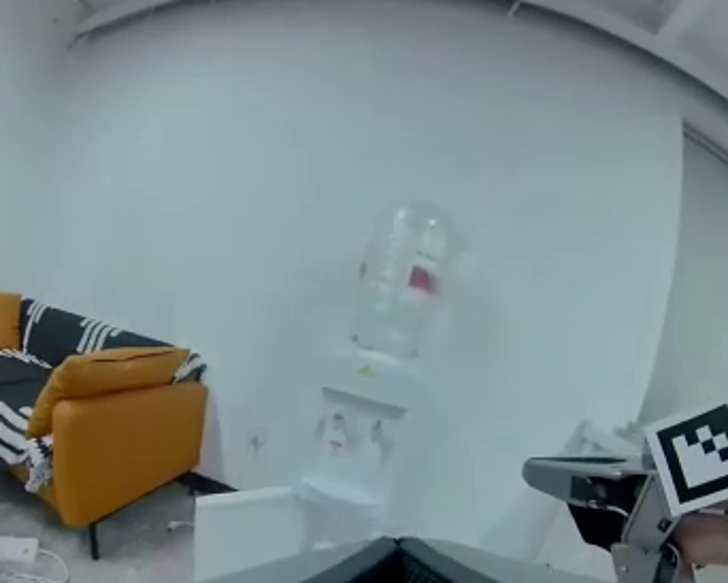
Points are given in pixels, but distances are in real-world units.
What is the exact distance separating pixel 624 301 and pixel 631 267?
0.151m

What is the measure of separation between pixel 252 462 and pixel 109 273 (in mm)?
1218

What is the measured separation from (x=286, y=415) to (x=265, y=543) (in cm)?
51.8

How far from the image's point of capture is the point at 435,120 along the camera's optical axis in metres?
1.347

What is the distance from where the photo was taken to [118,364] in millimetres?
853

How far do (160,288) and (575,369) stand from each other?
1.835 meters

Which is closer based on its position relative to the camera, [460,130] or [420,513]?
[420,513]

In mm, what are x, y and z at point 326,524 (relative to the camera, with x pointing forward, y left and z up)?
(955, 154, -826)

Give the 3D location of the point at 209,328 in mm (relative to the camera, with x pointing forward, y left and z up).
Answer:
(1345, 669, -137)

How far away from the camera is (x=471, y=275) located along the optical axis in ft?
3.959

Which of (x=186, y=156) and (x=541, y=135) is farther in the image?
(x=186, y=156)

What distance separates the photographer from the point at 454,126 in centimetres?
132.9

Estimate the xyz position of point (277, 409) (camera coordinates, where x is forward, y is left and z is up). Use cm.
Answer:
(123.6, 36.2, -46.8)

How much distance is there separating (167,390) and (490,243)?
4.391 ft

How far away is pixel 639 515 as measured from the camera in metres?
0.136

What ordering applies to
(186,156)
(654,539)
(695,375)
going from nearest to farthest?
1. (654,539)
2. (695,375)
3. (186,156)

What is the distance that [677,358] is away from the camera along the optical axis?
1013 mm

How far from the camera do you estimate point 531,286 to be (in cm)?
116.4

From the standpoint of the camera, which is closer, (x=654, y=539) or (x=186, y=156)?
(x=654, y=539)

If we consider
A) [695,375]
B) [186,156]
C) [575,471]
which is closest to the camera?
[575,471]

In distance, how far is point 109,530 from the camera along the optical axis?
0.803 m

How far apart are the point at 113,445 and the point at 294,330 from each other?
760mm

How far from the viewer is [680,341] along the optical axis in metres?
1.024
